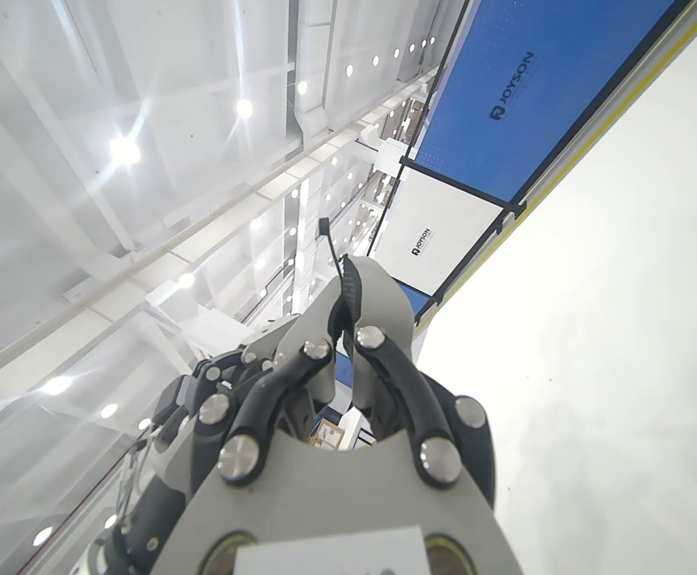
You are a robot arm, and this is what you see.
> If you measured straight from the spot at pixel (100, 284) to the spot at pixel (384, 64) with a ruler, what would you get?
~36.9 feet
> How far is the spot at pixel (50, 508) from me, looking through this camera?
~19.4 feet
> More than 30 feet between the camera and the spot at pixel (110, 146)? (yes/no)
No
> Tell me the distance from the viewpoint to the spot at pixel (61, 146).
~14.1 feet
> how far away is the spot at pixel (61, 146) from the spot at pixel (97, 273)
~8.2 feet
